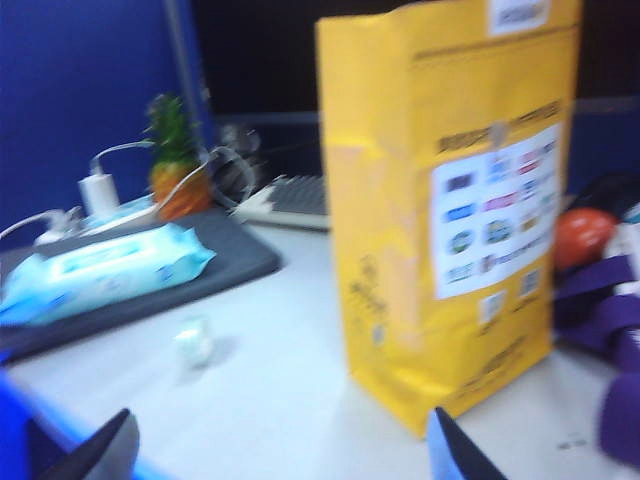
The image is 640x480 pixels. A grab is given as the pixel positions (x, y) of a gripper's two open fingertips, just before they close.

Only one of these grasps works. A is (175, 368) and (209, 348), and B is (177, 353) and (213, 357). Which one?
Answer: B

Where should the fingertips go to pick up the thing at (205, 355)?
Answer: [[175, 349], [222, 356]]

